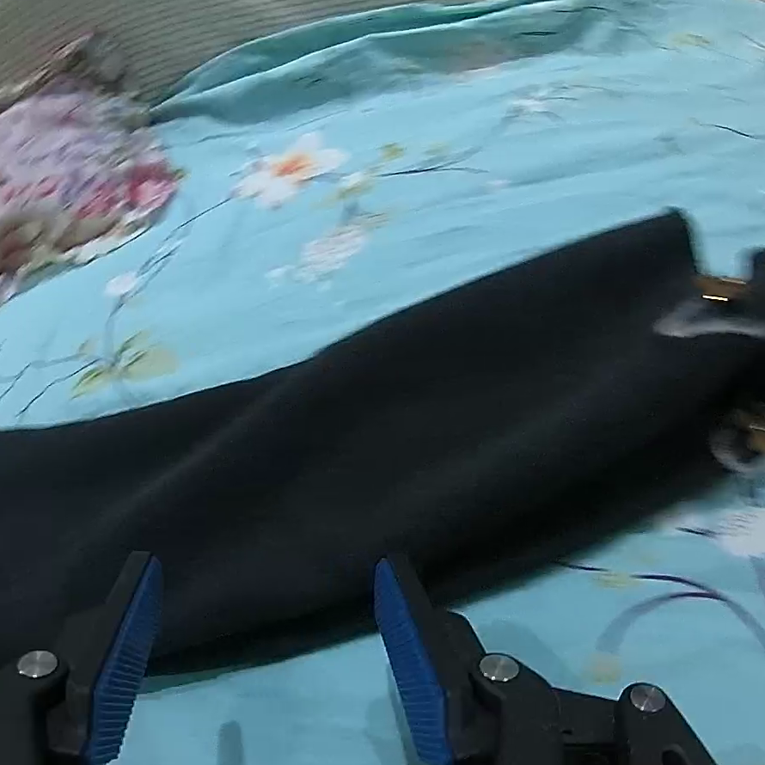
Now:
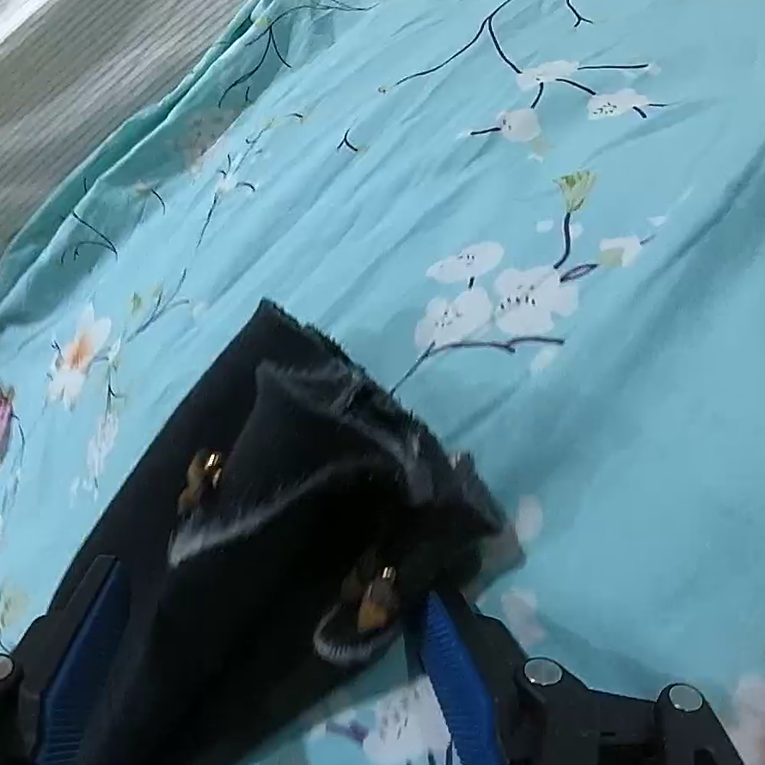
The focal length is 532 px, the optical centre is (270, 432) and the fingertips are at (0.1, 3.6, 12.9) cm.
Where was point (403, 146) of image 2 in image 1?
[716, 172]
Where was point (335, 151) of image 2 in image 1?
[652, 140]
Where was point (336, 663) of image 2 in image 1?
[729, 468]
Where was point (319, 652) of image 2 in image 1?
[716, 458]
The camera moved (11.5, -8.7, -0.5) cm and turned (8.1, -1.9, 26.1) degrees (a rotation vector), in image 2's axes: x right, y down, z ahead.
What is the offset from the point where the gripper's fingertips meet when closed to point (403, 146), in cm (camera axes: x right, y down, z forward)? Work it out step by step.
In image 1: (716, 172)
Lens distortion: too large to triangulate
Depth by eye ≈ 22.1 cm
Right of the camera ≈ 6.3 cm
Down from the camera ≈ -13.6 cm
Offset = (right, down, depth) − fingertips = (6.3, -13.6, 22.1) − (0.1, 3.6, 12.9) = (6.2, -17.2, 9.2) cm
Between the fingers? no
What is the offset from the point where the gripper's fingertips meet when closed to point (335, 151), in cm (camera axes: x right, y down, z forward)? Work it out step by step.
In image 1: (652, 140)
Lens distortion: too large to triangulate
Depth by eye ≈ 26.0 cm
Right of the camera ≈ 3.6 cm
Down from the camera ≈ -15.3 cm
Offset = (right, down, depth) − fingertips = (3.6, -15.3, 26.0) − (0.1, 3.6, 12.9) = (3.5, -18.9, 13.1) cm
Between the fingers? no
